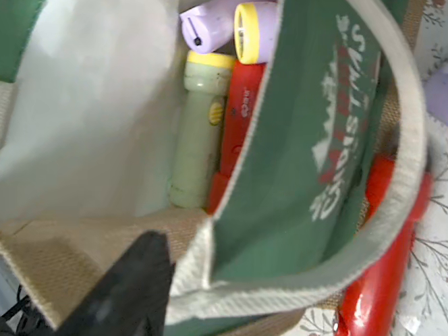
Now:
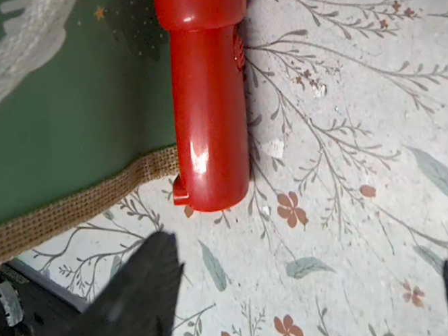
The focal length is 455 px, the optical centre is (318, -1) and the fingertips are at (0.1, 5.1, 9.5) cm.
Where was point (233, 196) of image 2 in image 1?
out of view
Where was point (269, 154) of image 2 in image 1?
[404, 326]
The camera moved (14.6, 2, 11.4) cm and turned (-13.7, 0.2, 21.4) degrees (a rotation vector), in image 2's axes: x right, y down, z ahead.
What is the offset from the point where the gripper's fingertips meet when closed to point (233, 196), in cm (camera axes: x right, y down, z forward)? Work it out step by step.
Same point in image 1: out of view, so can't triangulate
Estimated depth: about 22.8 cm
Right of the camera: about -4.2 cm
Down from the camera: about 9.2 cm
From the fingertips = (right, down, depth) - fingertips = (-4.2, 9.2, 22.8) - (0.1, 5.1, 9.5) = (-4.3, 4.1, 13.3) cm
If I closed now, would that point be between the fingertips? no
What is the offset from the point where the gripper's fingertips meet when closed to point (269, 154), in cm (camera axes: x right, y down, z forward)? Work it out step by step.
Same point in image 1: (404, 326)
Lens distortion: small
Corrected for the turn = (404, 326) rotated by (13.7, -0.2, -21.4) degrees = (474, 140)
Shift in x = 474 - 269 = 205 px
Pixels from centre = 474 - 318 = 156 px
Depth = (focal length * move right - pixels from centre * move ahead) / shift = (455 * 14.6 - 156 * 11.4) / 205 = (6643 - 1778.4) / 205 = 4864.6 / 205 = 23.7 cm
Right of the camera: about -2.5 cm
Down from the camera: about 7.5 cm
From the fingertips = (right, down, depth) - fingertips = (-2.5, 7.5, 23.7) - (0.1, 5.1, 9.5) = (-2.6, 2.4, 14.2) cm
If I closed now, would that point be between the fingertips? no
